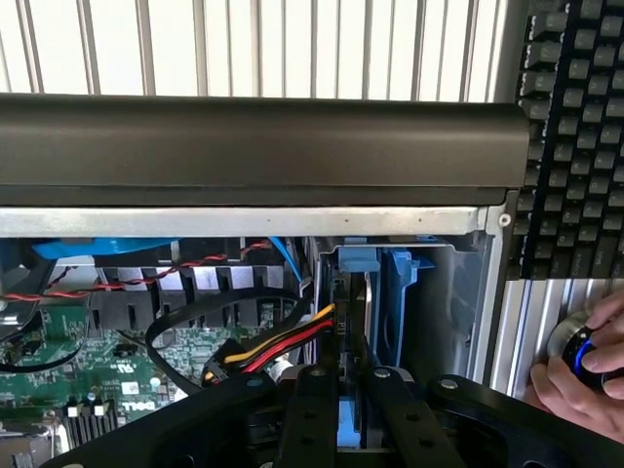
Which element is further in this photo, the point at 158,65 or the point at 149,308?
the point at 158,65

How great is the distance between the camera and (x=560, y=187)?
0.953 ft

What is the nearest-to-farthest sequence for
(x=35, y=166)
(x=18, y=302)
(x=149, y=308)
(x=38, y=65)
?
(x=35, y=166)
(x=18, y=302)
(x=149, y=308)
(x=38, y=65)

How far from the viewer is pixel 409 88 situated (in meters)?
0.30

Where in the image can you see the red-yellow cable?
[289, 344]

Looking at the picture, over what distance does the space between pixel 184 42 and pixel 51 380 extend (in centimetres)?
29.2

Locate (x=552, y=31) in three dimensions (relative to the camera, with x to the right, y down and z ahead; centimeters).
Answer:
(16.5, -14.1, 26.0)

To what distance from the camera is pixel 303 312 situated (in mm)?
189

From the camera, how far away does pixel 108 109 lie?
0.422 feet

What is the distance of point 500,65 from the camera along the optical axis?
11.65 inches

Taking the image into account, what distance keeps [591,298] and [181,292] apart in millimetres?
368

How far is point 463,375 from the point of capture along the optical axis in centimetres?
17.8

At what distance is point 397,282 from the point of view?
19.4 cm

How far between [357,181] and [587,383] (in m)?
0.34

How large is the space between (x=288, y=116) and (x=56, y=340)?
292 mm

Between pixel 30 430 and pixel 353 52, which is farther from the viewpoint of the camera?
pixel 30 430

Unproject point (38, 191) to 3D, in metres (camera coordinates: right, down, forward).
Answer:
(-0.094, -0.016, 0.130)

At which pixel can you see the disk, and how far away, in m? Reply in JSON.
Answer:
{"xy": [350, 322], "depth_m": 0.172}

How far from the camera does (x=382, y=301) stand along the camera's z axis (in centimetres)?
21.4
